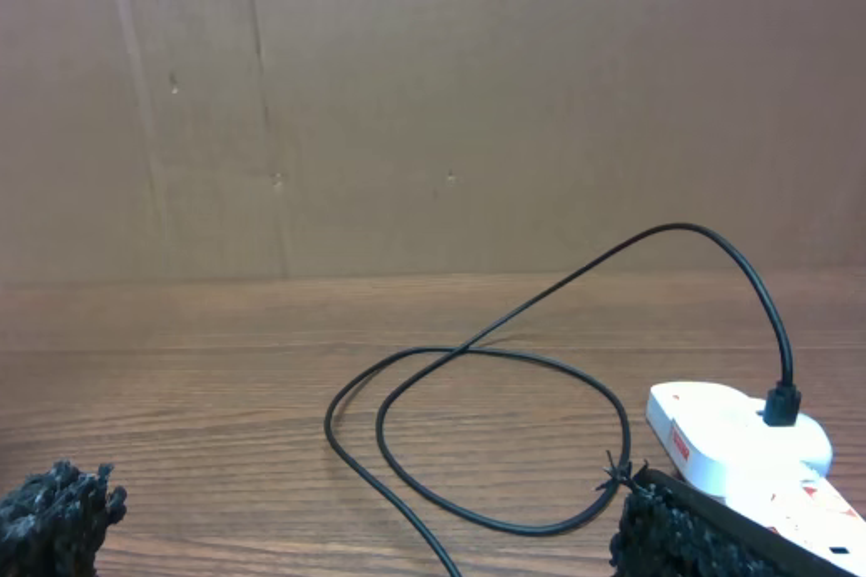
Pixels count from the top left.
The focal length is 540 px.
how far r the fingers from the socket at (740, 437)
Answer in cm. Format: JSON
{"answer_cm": 29.3}

